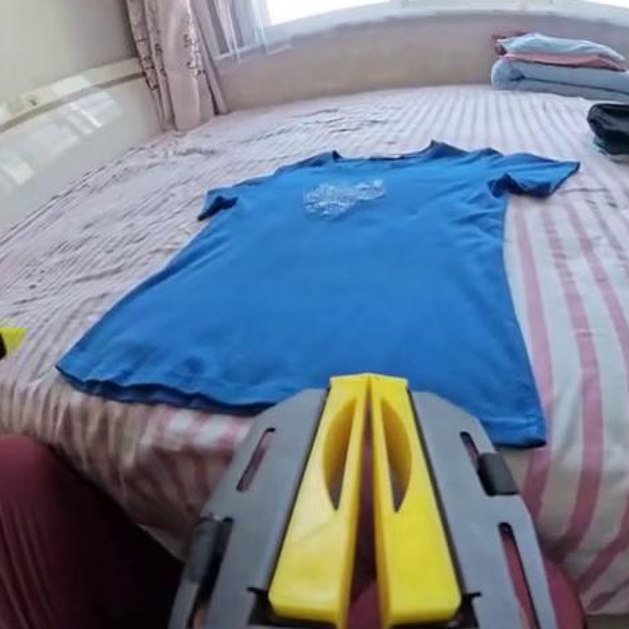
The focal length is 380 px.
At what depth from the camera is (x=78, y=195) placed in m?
1.90

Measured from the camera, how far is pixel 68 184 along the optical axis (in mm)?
2116

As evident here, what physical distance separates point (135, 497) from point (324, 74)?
2.89 meters

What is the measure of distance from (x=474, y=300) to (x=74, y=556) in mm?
649

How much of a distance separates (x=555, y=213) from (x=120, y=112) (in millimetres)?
2969

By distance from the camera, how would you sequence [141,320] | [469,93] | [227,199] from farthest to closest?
[469,93]
[227,199]
[141,320]

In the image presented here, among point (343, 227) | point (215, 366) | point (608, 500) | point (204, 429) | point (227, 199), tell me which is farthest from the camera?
point (227, 199)

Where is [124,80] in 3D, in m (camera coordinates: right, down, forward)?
(-1.465, -1.804, 2.453)

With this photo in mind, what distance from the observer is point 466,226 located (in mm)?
561

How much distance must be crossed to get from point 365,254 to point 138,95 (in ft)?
9.80

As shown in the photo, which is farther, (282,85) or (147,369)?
(282,85)

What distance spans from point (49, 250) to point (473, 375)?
1474 mm

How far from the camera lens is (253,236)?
71.7cm

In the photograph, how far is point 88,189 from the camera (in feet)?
6.32

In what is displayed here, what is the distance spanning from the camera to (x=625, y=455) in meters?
0.23

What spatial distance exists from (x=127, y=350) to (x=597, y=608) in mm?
674

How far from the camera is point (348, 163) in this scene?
0.97m

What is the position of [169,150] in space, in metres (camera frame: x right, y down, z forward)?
(-0.869, -0.983, 2.105)

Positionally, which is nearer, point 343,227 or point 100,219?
point 343,227

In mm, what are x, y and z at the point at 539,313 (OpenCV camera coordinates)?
(247, -8, 371)

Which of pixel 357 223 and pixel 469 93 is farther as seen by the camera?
pixel 469 93

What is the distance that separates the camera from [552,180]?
0.65 metres

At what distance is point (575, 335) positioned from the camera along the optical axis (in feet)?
1.08
